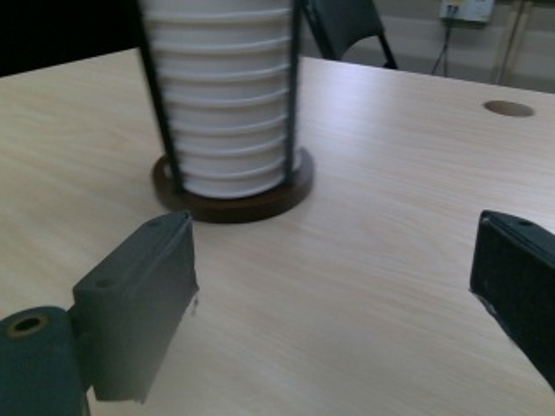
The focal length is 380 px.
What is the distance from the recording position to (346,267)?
0.615ft

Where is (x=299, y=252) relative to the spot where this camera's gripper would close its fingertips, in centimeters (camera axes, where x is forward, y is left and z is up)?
(8.7, 0.4, -1.7)

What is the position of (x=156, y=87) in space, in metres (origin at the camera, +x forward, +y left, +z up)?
(0.192, 0.060, 0.060)

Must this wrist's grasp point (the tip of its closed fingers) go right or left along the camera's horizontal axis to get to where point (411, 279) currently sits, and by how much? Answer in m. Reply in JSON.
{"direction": "right", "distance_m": 0.049}

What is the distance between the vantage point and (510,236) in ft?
0.272

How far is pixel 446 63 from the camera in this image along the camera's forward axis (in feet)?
4.714

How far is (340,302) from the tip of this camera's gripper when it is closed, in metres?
0.069

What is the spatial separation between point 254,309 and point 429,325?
0.076m

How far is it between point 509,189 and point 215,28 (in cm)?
20.9

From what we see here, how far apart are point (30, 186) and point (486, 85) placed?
0.472 meters

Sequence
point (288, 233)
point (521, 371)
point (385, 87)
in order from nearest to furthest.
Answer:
1. point (521, 371)
2. point (288, 233)
3. point (385, 87)

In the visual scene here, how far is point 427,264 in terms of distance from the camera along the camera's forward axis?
187mm

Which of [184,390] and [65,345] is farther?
[184,390]

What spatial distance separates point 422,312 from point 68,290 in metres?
0.161

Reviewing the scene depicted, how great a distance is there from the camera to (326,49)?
0.729 m

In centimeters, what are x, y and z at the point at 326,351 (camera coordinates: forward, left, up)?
(14.8, -2.0, -5.7)

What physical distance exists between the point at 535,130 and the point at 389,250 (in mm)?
236

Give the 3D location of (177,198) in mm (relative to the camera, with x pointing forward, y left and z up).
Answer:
(222, 57, 6)

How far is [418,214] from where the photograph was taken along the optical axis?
0.732 feet

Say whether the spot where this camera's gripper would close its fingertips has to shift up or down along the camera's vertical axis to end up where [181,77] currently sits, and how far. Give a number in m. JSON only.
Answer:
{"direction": "up", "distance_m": 0.070}

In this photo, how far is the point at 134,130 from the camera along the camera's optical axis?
0.336 metres

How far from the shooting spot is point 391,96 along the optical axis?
40.8 centimetres

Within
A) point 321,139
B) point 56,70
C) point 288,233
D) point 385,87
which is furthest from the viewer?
point 56,70

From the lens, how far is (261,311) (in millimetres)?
166

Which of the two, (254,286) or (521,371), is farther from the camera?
(254,286)

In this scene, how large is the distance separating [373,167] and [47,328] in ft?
0.796
